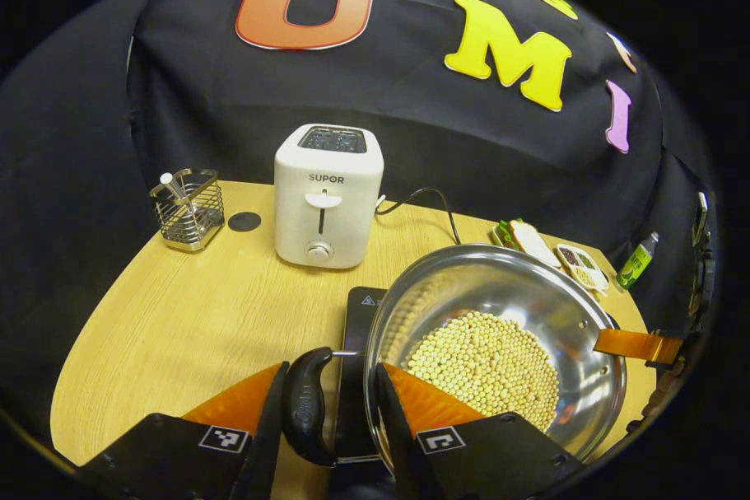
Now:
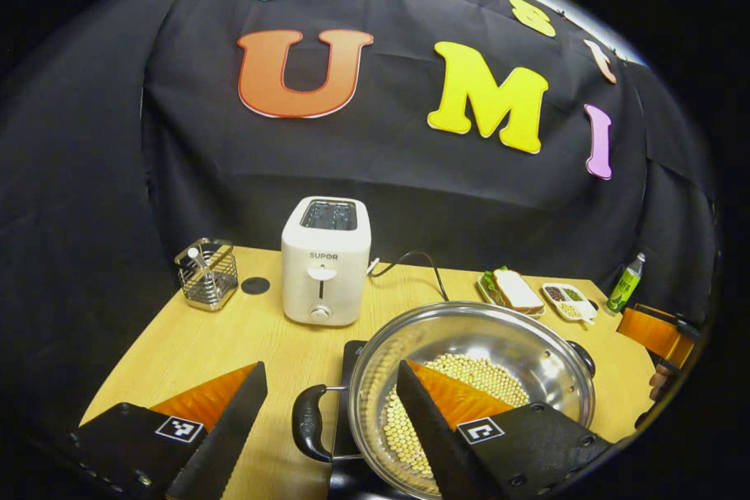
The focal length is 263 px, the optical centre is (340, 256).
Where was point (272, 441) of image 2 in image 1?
hidden
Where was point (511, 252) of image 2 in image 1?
[525, 207]
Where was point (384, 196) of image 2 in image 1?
[394, 131]
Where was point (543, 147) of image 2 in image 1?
[565, 107]
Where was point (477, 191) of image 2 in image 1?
[494, 137]
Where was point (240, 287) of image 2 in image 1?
[227, 223]
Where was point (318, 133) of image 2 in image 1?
[322, 64]
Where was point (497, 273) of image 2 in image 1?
[514, 225]
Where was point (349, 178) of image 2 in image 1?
[355, 109]
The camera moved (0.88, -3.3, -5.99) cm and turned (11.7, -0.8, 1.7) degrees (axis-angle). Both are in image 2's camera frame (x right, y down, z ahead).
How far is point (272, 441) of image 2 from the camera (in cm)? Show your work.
Same point in image 1: hidden, so can't triangulate
Depth ≈ 20.4 cm
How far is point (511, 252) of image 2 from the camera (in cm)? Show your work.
Same point in image 1: (525, 207)
Lens distortion: too large to triangulate
Depth ≈ 65.5 cm
